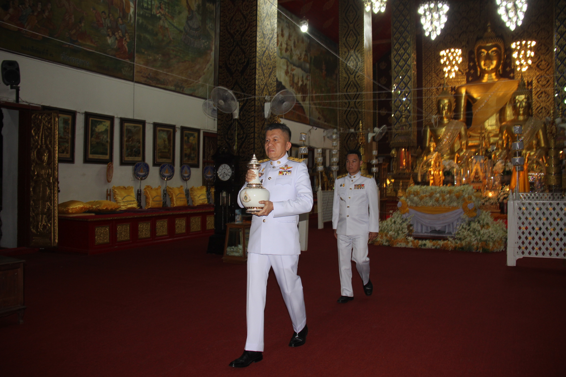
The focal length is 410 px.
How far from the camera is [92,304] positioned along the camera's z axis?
14.7 feet

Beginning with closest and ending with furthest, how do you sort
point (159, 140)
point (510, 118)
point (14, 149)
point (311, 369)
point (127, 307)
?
point (311, 369) < point (127, 307) < point (14, 149) < point (159, 140) < point (510, 118)

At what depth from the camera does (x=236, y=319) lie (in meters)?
3.97

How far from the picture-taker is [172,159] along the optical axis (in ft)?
38.8

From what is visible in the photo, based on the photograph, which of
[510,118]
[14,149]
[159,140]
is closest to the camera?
[14,149]

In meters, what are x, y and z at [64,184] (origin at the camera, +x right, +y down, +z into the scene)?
(-4.77, -0.08, 9.00)

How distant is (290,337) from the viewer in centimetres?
350

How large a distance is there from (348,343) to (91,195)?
8057 mm

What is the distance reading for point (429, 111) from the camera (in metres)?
18.3

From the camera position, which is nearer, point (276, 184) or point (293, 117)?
point (276, 184)

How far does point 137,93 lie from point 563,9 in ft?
42.2

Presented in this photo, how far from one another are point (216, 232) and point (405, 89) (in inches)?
325

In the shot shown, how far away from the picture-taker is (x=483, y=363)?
2.94 m

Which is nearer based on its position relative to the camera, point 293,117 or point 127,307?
point 127,307

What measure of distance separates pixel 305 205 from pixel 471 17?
19.1m

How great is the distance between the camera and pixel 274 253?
9.61 feet

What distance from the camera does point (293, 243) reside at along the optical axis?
3029 millimetres

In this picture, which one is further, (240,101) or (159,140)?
(159,140)

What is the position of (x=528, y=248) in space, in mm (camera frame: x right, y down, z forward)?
(4050, 995, 6781)

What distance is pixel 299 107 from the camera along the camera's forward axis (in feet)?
61.4

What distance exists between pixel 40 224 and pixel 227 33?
5277mm

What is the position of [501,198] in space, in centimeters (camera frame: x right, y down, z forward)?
(642, 29, 1209)

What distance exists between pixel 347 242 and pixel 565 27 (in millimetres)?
12484
